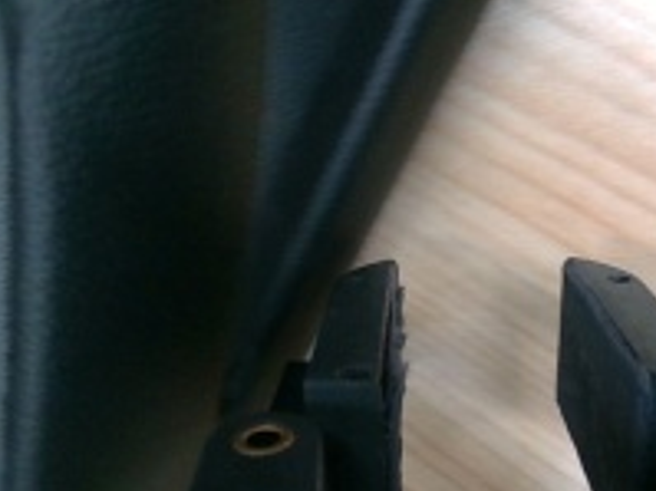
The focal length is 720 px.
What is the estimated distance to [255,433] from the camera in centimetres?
7.2

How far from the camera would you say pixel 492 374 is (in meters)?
0.118

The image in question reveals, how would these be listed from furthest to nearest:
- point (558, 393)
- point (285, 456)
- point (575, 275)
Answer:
point (558, 393) > point (575, 275) > point (285, 456)

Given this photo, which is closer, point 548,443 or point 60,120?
point 60,120

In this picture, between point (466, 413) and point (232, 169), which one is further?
point (466, 413)

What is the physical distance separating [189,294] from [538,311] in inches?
2.19

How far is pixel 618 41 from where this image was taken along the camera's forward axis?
108 mm

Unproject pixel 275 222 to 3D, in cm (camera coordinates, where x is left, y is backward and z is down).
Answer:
(0.7, -10.0, -0.3)

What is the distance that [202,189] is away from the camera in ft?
0.321

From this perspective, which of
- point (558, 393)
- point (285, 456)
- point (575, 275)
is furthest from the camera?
point (558, 393)

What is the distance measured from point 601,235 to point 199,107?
6.5 cm

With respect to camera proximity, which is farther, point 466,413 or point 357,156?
point 466,413

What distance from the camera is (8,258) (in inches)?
4.09

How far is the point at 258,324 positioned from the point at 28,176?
3.5cm

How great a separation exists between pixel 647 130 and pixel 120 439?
9.3cm

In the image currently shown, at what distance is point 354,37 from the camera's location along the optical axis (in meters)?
0.092

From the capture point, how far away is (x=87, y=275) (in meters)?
0.100

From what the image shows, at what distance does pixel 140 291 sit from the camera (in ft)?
0.331

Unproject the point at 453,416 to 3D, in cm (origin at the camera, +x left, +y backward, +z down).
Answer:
(-2.2, -12.0, 2.9)

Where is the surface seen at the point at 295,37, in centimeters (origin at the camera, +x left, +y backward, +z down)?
(0.4, -9.4, -2.7)

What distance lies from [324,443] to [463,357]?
2.09 inches

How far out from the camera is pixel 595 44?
0.108 metres

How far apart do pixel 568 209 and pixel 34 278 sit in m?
0.079
